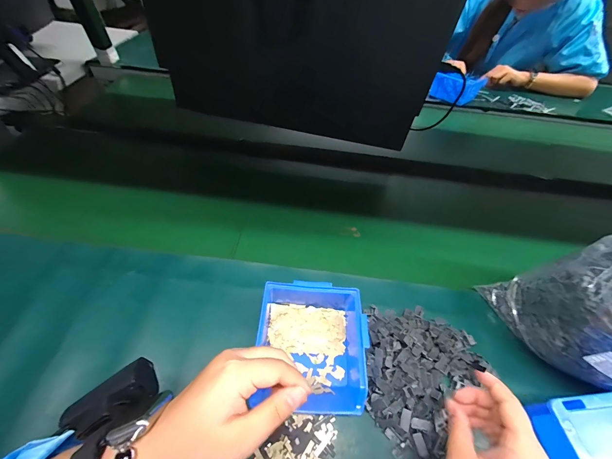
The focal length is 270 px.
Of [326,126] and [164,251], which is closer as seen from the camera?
[164,251]

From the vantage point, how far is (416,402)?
1.052 ft

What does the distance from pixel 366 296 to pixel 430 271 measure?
14.2cm

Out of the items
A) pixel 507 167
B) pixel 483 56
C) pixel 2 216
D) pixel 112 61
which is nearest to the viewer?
pixel 2 216

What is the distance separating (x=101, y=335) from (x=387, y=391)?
14.47 inches

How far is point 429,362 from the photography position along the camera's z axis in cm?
35.3

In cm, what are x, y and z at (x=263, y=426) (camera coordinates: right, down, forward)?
(-3.0, 14.2, 19.7)

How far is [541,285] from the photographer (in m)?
0.347

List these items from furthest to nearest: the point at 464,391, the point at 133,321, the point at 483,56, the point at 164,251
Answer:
the point at 483,56
the point at 164,251
the point at 133,321
the point at 464,391

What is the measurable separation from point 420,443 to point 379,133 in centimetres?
55.6

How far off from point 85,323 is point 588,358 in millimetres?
604

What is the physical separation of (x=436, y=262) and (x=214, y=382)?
417 mm

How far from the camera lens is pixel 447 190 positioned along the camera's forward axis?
2.043ft

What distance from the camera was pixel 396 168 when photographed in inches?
25.65

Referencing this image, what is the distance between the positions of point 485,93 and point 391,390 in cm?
102.2

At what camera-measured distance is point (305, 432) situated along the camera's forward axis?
30.6 centimetres

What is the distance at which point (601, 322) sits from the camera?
0.886 feet

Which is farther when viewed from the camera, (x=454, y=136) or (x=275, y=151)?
(x=454, y=136)

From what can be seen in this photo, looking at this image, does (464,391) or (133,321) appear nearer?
(464,391)

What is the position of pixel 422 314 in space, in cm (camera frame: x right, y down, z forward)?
(16.9, 12.3, 39.7)

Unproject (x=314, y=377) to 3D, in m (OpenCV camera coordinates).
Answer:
(0.011, 0.184, 0.341)

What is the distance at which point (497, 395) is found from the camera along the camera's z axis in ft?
0.815

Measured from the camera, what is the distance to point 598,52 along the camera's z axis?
90.3 cm
